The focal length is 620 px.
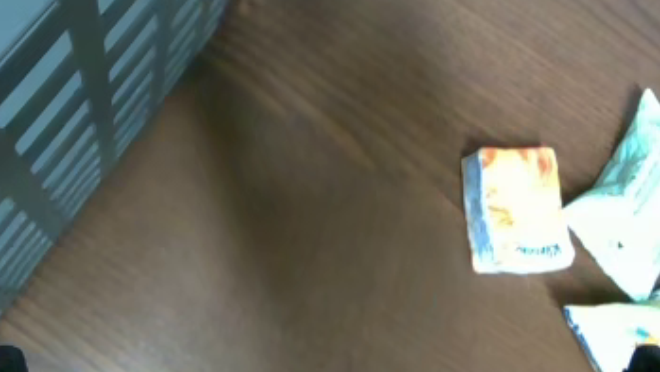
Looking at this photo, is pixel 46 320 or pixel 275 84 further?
pixel 275 84

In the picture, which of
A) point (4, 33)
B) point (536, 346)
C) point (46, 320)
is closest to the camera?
point (4, 33)

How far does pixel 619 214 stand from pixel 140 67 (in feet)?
0.968

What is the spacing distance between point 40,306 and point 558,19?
1.268 feet

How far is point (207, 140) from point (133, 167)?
1.75 inches

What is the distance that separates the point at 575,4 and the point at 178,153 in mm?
307

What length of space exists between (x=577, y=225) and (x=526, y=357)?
87 millimetres

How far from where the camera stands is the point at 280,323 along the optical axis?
1.130 ft

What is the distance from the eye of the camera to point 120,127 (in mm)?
263

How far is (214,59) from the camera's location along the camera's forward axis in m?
0.374

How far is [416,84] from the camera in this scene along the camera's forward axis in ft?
1.319

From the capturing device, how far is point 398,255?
370 mm

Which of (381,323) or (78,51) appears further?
(381,323)

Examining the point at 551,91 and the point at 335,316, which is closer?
the point at 335,316

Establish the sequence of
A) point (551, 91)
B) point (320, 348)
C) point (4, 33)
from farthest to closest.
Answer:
point (551, 91)
point (320, 348)
point (4, 33)

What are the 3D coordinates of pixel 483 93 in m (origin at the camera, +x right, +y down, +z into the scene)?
(0.103, -0.062, 0.412)

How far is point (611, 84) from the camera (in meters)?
0.439

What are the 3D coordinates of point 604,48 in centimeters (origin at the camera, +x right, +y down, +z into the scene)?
(20.0, -10.1, 44.6)

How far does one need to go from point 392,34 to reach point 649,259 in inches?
8.45

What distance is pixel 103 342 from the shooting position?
321 mm

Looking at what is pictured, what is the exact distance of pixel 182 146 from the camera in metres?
0.356

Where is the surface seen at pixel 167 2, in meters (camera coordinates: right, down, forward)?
(-0.054, -0.061, 0.200)

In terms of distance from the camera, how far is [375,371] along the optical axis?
351 mm
